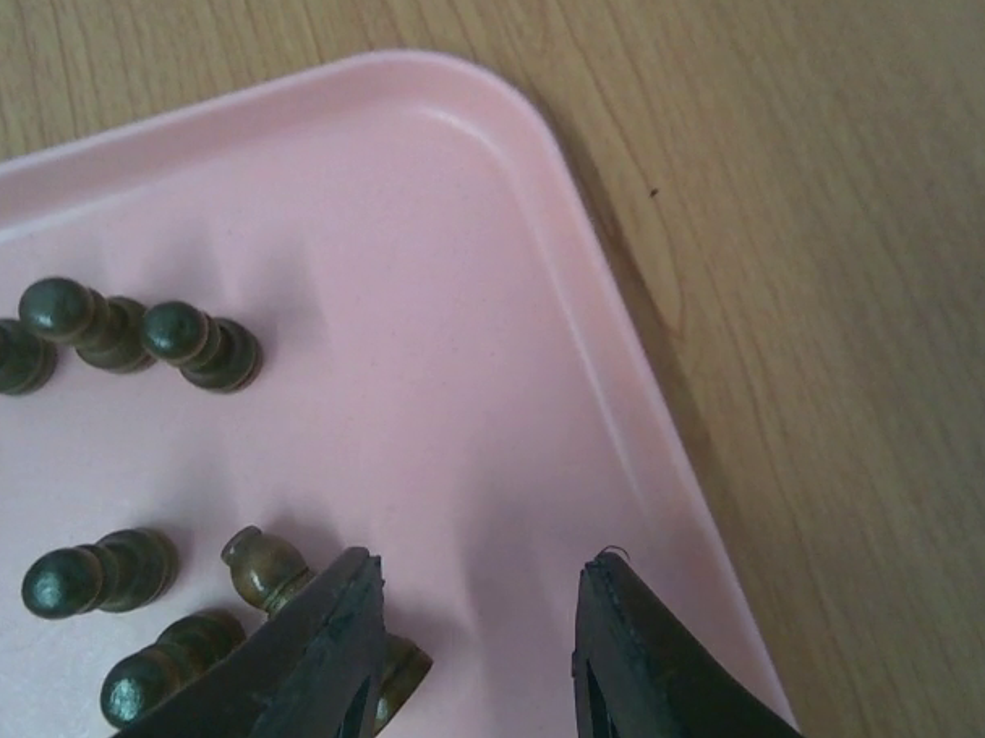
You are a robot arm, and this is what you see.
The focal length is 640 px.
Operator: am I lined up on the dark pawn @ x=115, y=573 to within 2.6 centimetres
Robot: No
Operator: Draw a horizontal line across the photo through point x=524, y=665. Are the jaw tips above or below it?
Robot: In the photo, the jaw tips are above point x=524, y=665.
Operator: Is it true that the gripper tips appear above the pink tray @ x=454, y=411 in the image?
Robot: No.
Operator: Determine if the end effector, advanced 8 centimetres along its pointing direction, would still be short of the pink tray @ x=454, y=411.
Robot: No
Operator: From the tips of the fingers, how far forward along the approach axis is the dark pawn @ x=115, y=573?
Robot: Only counting the approach direction, the dark pawn @ x=115, y=573 is forward of the fingertip plane by 0.008 metres.
